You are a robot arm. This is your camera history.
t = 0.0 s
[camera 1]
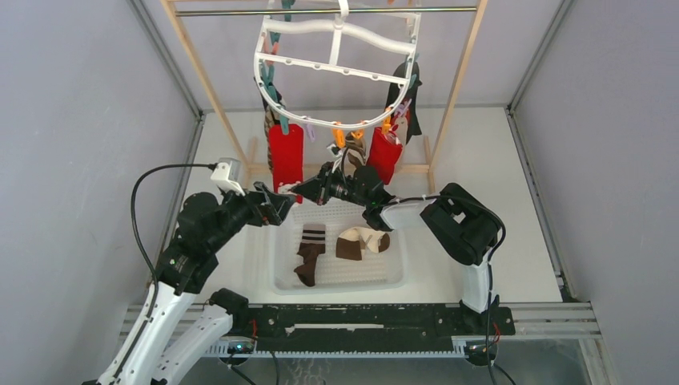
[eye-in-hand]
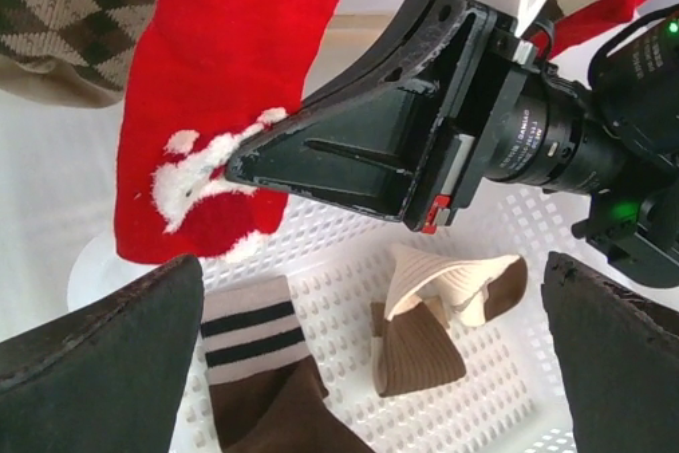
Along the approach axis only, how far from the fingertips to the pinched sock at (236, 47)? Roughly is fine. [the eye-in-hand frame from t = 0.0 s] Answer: ~9 centimeters
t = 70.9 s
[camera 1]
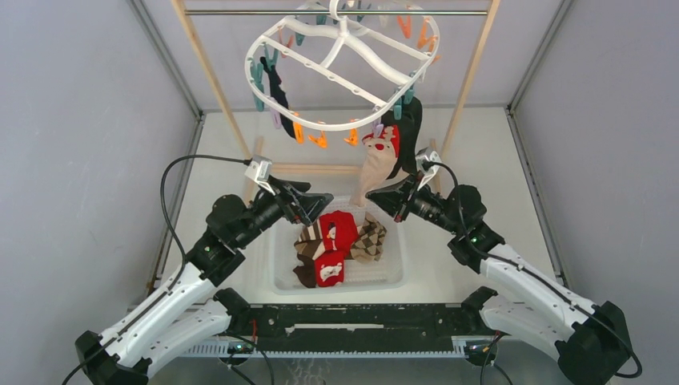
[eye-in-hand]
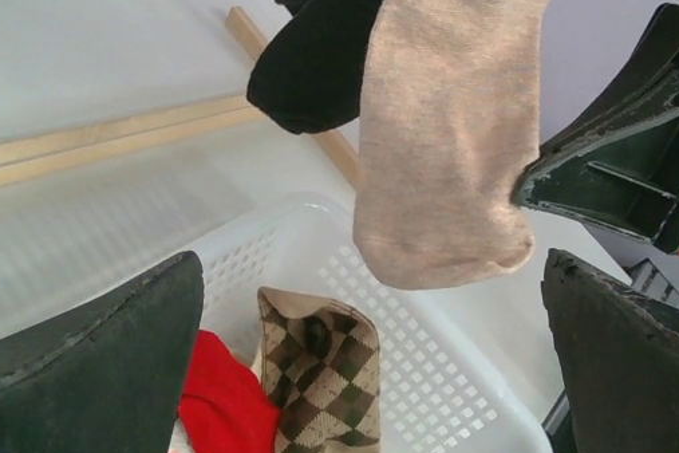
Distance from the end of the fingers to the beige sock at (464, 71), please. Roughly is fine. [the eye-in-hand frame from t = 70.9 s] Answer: ~11 centimeters
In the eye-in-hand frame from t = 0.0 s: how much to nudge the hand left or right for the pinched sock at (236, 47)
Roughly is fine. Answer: Left by 5 centimeters
